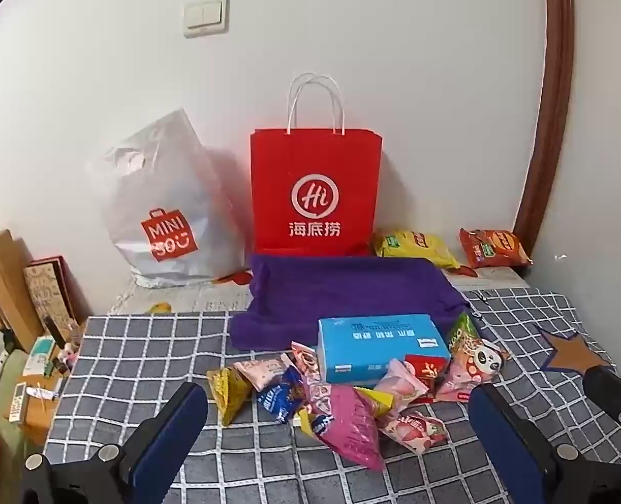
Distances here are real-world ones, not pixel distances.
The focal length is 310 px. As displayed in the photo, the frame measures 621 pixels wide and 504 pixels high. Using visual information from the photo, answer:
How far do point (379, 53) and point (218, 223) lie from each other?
0.460 m

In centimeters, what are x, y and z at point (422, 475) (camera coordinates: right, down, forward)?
(11.1, 22.3, 24.1)

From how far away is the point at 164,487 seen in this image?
62mm

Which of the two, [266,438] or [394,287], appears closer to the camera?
[266,438]

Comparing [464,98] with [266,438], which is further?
[464,98]

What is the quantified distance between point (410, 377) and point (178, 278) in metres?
0.462

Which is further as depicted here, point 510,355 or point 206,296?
point 206,296

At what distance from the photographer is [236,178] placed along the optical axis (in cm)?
63.7

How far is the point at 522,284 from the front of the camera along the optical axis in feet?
1.953

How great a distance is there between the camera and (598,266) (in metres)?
0.471

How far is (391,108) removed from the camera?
592mm

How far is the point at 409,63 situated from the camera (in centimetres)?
54.3

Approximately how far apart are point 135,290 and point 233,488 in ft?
1.504

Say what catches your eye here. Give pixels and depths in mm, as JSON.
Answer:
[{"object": "grey-and-white checked cloth", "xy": [293, 501], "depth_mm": 219}, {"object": "light blue rectangular tissue box", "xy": [380, 352], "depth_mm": 342}, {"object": "purple folded towel", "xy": [344, 288], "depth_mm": 558}, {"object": "grey plastic shopping bag", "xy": [161, 208], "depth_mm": 497}]

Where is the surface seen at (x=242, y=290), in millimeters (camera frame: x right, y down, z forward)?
(-127, 69, 566)

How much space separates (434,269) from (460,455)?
1.265 feet

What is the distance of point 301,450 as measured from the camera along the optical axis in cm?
28.0

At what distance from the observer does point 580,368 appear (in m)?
0.341
